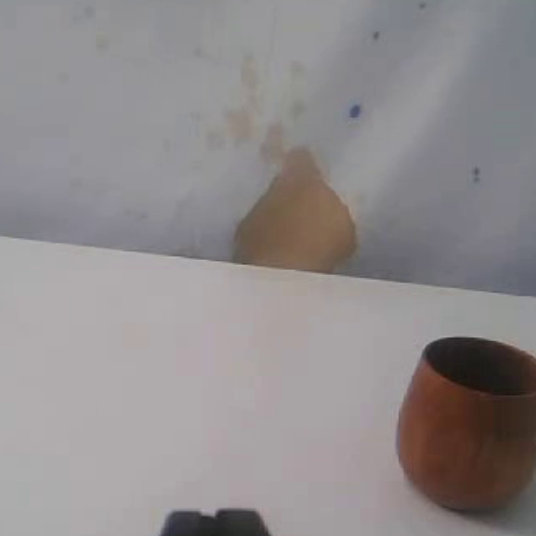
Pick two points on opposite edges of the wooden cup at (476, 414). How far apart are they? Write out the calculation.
Real span ≈ 8.1 cm
Endpoints: (446, 506), (500, 343)
Apparent span = √((500 - 446)² + (506 - 343)²) = 172 px
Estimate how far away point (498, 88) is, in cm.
55.7
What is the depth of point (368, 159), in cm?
59.4
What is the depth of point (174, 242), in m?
0.648
